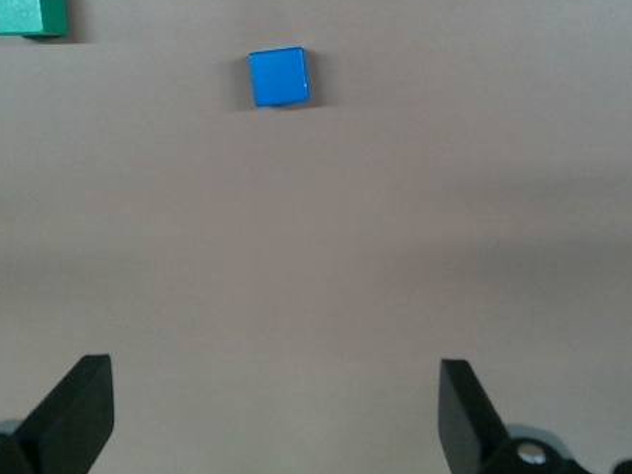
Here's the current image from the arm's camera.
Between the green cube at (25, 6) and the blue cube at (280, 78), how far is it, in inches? 9.3 in
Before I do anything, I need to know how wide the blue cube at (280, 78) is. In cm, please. 5.2 cm
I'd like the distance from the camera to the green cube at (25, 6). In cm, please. 49.4 cm
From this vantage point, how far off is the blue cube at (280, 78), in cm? 50.6 cm
